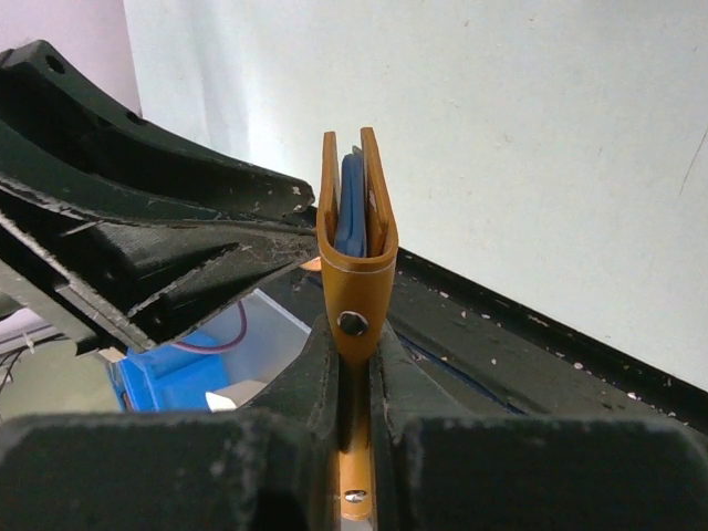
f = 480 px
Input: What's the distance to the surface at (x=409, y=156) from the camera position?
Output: Approximately 33.6 centimetres.
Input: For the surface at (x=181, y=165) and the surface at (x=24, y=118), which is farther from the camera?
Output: The surface at (x=181, y=165), by depth.
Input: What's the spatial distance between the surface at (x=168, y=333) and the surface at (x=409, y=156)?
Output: The distance is about 21.0 centimetres.
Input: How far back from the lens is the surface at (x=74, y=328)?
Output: Estimated at 18.0 centimetres.
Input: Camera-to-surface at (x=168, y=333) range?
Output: I'd say 19.6 centimetres.
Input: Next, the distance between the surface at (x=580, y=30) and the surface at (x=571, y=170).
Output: Looks like 6.9 centimetres.
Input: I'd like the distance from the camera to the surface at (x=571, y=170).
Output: 25.5 centimetres or so.
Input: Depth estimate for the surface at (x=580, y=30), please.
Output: The surface at (x=580, y=30) sits about 23.1 centimetres away.
